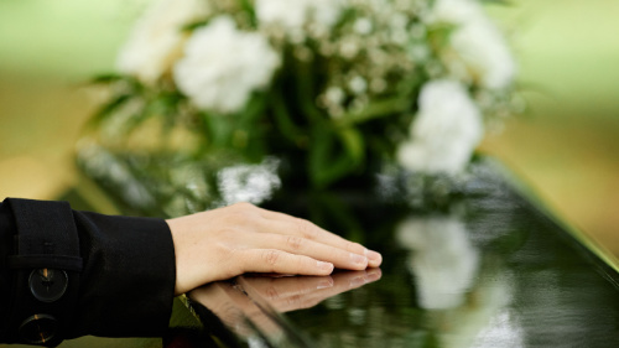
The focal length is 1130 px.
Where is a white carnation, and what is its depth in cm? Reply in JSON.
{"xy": [224, 66], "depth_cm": 125.0}
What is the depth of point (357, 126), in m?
1.314
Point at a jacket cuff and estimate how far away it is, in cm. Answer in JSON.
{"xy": [124, 276], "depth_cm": 87.4}
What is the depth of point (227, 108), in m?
1.281
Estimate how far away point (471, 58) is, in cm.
131.4
